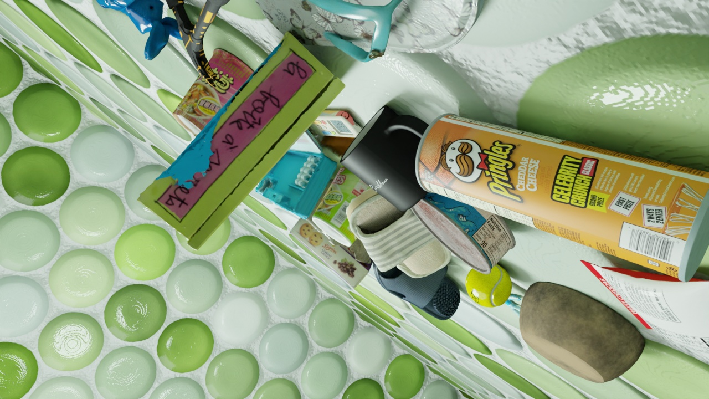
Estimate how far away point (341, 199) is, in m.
0.692
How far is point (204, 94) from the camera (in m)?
0.670
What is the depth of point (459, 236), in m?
0.576
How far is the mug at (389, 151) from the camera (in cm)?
53.2
